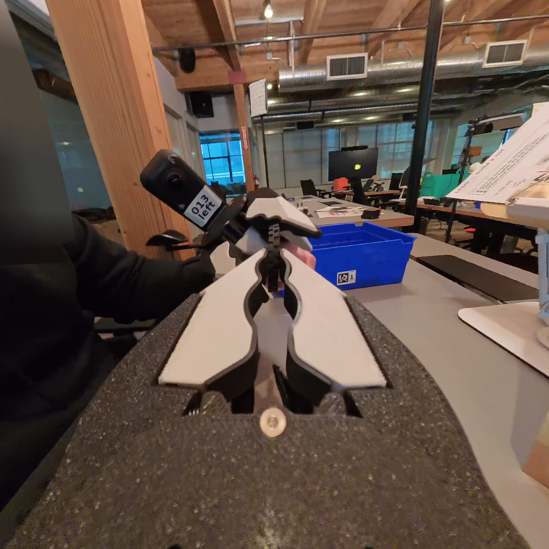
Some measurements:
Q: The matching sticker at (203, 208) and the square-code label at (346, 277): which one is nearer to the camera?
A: matching sticker
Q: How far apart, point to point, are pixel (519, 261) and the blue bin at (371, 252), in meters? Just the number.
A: 2.327
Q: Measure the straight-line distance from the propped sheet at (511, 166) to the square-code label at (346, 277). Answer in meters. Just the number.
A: 0.311
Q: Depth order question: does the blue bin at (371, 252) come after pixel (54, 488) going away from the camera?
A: Yes
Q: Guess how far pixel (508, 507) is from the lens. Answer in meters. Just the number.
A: 0.164
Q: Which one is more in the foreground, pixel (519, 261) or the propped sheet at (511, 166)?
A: propped sheet at (511, 166)
